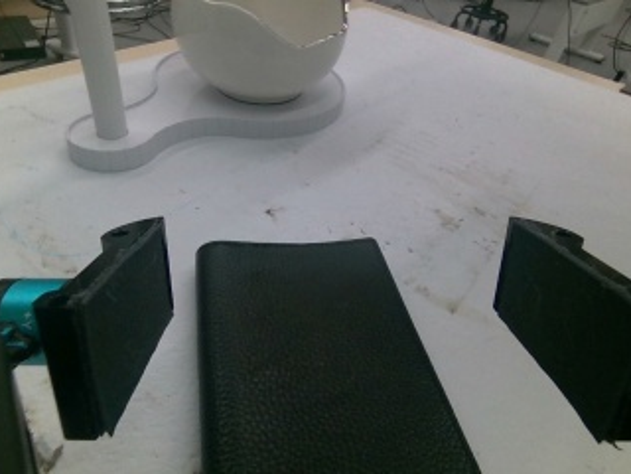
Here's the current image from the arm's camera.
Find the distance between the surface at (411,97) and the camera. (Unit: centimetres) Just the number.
44.0
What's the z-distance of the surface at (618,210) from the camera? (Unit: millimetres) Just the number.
334
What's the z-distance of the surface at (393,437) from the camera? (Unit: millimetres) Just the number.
155
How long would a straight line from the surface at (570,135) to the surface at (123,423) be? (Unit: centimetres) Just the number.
45.2
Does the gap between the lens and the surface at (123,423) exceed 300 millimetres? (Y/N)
N
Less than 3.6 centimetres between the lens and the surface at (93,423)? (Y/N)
N
